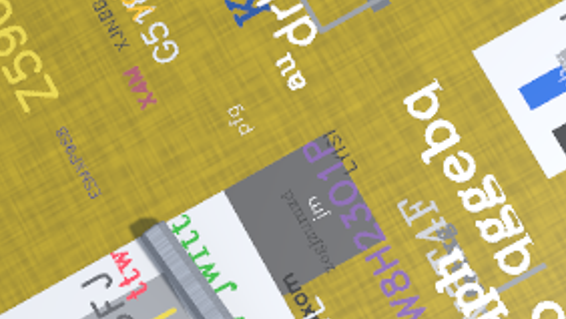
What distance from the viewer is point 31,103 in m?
0.39

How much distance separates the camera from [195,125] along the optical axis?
0.39m

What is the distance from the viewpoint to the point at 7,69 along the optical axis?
1.280ft

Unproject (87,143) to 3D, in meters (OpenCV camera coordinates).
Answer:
(-0.065, -0.005, 0.388)

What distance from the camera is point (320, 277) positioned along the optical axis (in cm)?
38.4

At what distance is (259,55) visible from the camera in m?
0.39

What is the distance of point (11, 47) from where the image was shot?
391 millimetres

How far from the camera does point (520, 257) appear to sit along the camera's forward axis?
38.5 centimetres

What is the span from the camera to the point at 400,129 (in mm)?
389

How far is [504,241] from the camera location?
0.39m
